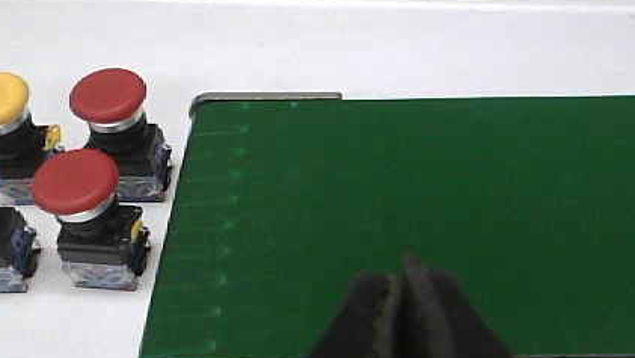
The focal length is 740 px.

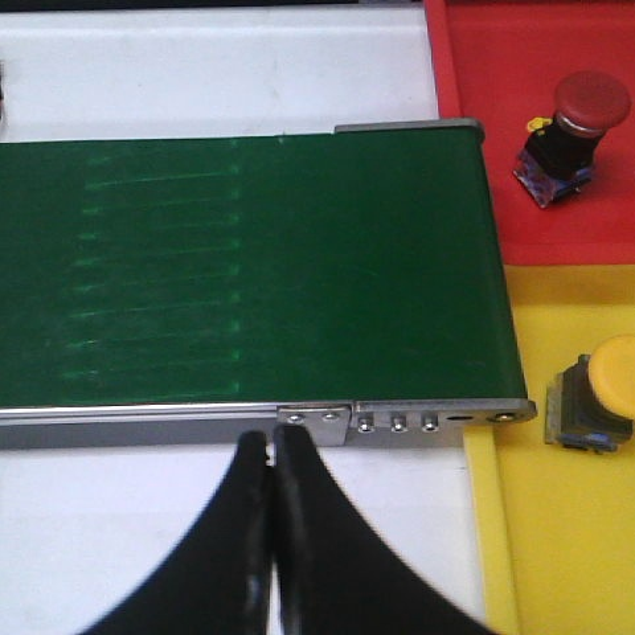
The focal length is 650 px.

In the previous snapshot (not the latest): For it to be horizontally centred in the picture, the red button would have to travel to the right.
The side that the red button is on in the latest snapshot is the right.
